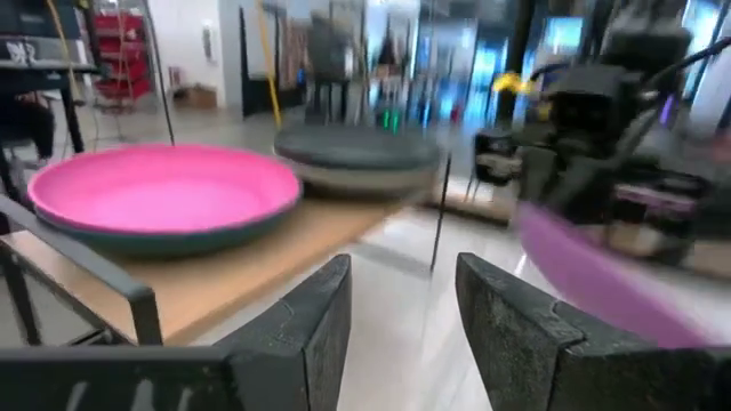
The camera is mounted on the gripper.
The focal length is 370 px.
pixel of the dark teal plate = 171,238
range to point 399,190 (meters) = 0.376
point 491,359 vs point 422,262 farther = point 422,262
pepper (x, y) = not in the image
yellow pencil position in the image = yellow pencil not visible
